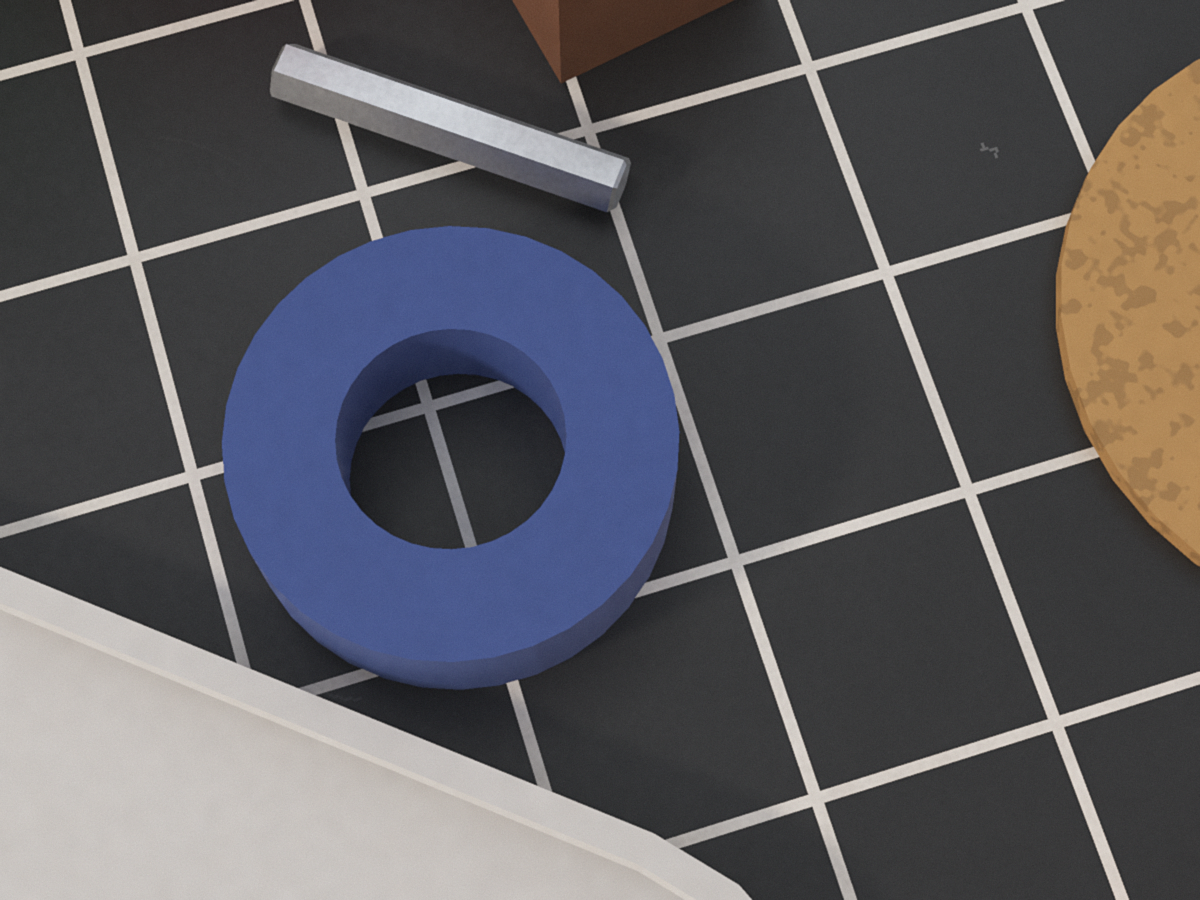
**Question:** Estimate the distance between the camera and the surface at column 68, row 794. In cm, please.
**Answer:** 30.6 centimetres

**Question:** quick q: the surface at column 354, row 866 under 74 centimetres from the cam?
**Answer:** yes

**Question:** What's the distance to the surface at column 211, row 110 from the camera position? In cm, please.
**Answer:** 34.1 centimetres

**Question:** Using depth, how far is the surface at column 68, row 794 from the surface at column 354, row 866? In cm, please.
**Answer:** 4.1 centimetres

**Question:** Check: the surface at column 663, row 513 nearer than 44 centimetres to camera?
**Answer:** yes

